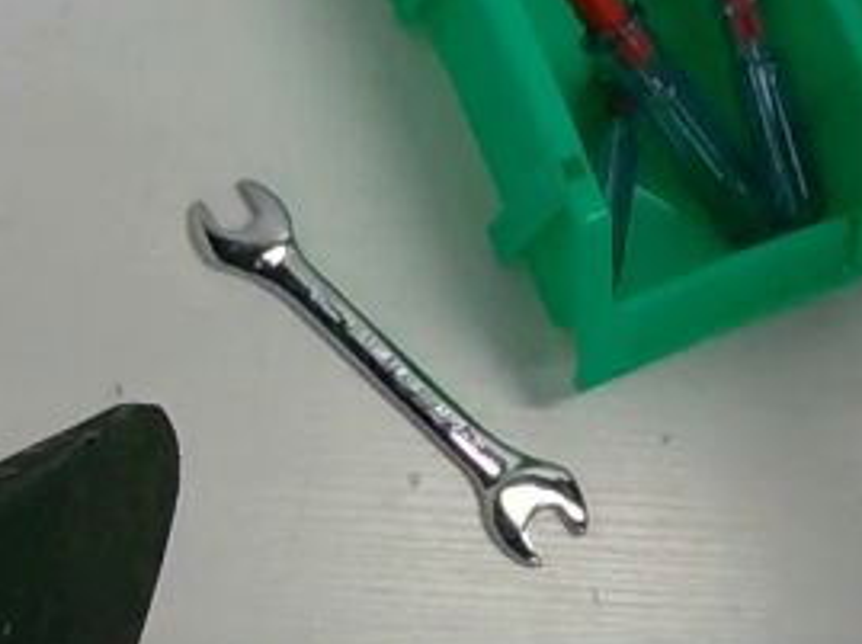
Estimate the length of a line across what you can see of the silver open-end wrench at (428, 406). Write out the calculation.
Actual span ≈ 12.8 cm
Edge pixels: (242, 225), (536, 511)
Span in the image = sqrt((536 - 242)^2 + (511 - 225)^2) = 410 px
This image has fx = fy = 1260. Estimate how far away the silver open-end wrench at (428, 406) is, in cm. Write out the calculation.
Depth = focal length * actual span / span in the image = 1260 * 12.8 / 410 = 39.3 cm
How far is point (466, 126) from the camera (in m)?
0.425
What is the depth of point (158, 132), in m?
0.391
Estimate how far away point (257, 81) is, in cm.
40.6
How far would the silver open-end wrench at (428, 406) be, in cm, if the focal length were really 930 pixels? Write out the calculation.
Depth = focal length * actual span / span in the image = 930 * 12.8 / 410 = 29.0 cm
